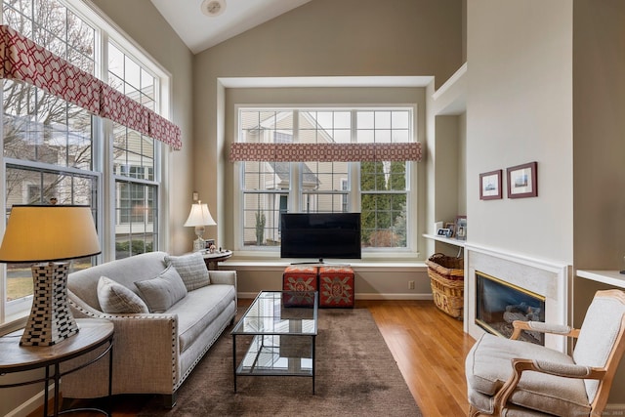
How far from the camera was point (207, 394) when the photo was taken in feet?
7.14

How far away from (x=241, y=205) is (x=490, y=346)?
12.7ft

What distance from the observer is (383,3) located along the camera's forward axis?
14.3ft

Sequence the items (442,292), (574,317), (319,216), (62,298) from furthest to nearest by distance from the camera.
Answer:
(319,216) → (442,292) → (574,317) → (62,298)

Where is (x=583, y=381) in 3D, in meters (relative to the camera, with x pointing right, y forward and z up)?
(1.35, 1.57, -0.86)

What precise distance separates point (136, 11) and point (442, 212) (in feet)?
14.2

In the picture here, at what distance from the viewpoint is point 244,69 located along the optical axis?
447cm

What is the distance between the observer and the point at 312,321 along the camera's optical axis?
2.61 metres

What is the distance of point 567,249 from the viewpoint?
199cm

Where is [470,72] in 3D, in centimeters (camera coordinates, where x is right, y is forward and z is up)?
(161, 321, 138)

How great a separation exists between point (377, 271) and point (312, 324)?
2.04 m

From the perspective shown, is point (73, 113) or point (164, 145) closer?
point (73, 113)

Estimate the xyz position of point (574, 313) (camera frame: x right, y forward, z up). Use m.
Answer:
(1.65, 1.98, -0.66)

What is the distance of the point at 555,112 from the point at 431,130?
2588 millimetres

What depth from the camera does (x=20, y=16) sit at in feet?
6.74

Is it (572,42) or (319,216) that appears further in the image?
(319,216)

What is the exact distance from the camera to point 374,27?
14.4ft

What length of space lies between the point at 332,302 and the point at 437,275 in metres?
1.34

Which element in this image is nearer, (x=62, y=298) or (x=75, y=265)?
(x=62, y=298)

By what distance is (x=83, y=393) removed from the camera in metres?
1.99

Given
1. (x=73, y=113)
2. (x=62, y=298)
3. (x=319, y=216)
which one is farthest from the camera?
(x=319, y=216)

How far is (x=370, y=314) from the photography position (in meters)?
3.78

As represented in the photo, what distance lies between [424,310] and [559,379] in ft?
8.05
